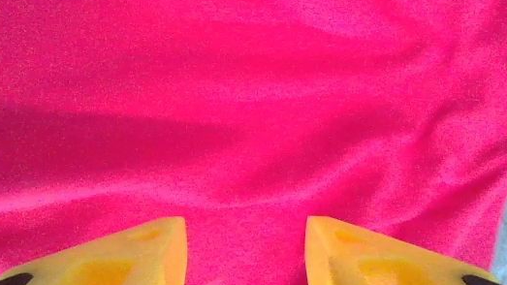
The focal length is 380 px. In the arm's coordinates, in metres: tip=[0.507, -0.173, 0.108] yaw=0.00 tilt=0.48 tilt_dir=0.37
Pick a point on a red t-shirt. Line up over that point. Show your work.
Red t-shirt: pixel (242, 47)
Going straight down, the gripper lands at: (160, 126)
Error right in the picture ≈ 0.040 m
Error up in the picture ≈ 0.031 m
Picture right, in the arm's axes = (cos(yaw), sin(yaw)) = (cos(0.00), sin(0.00)) = (1.000, 0.000)
Picture up, in the arm's axes = (-sin(yaw), cos(yaw)) = (0.000, 1.000)
Move = error right × picture right + error up × picture up = 0.040 × (1.000, 0.000) + 0.031 × (0.000, 1.000) = (0.040, 0.031) m
Target = tip + move = (0.507, -0.173) + (0.040, 0.031) = (0.547, -0.142) m
Length of the move = √(0.040² + 0.031²) = 0.051 m
Lined up already (within 0.02 m)? 0.051 ≥ 0.02, so no
